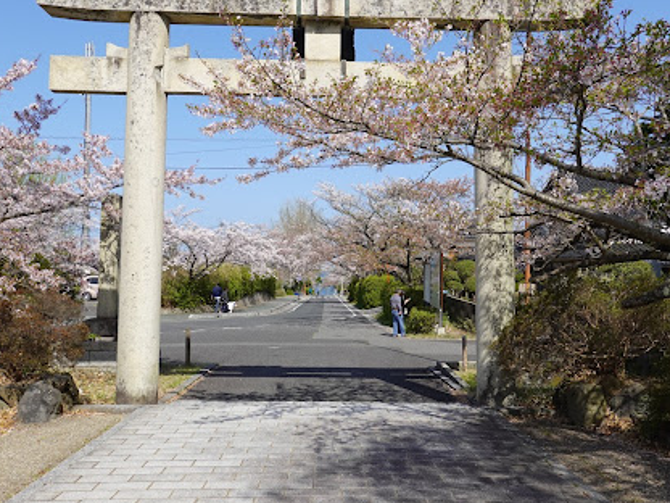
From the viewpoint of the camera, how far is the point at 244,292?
49235 millimetres

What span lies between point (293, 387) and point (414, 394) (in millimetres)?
2122

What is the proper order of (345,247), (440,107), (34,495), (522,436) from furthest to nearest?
(345,247)
(522,436)
(440,107)
(34,495)

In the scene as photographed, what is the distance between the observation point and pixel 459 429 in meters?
8.25

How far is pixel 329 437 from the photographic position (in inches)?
304

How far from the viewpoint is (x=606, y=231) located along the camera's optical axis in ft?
24.4

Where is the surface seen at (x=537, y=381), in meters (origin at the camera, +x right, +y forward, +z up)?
(2.91, 9.68, -1.87)

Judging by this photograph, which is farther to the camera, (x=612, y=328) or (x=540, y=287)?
(x=540, y=287)

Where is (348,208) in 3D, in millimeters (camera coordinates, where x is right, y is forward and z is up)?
(789, 38080, 2404)

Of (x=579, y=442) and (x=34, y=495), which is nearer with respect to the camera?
(x=34, y=495)

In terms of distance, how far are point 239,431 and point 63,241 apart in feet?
45.2

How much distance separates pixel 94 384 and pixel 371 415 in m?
5.43

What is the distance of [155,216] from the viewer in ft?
31.4

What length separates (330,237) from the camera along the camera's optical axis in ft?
136

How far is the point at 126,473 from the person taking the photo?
249 inches

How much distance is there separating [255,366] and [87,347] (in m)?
3.88

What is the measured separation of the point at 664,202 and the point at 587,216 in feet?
2.58

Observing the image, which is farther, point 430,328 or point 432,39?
point 430,328

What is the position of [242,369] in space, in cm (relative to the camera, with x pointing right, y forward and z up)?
(-195, 1436, -250)

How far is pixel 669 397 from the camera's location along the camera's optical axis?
293 inches

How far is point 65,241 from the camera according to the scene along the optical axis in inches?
783

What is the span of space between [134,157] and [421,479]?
5978 mm

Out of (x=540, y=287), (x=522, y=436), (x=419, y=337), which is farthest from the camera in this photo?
(x=419, y=337)
